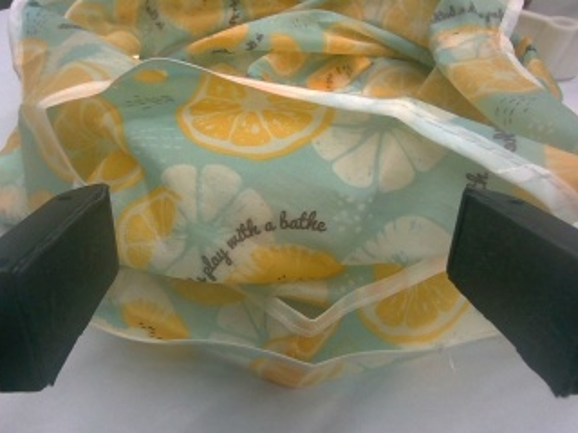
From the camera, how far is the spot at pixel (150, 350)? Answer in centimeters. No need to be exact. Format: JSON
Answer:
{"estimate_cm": 14}
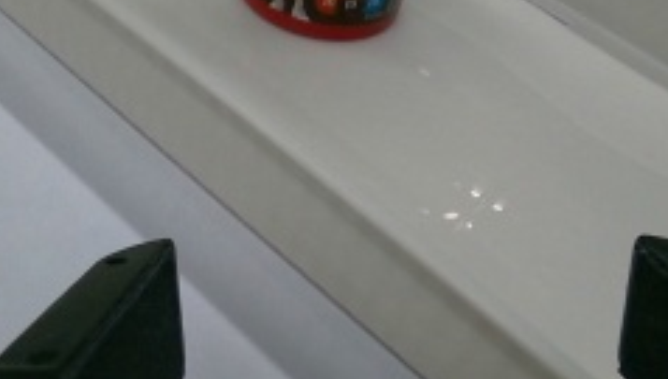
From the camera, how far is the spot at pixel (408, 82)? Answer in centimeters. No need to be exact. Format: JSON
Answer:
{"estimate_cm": 22}
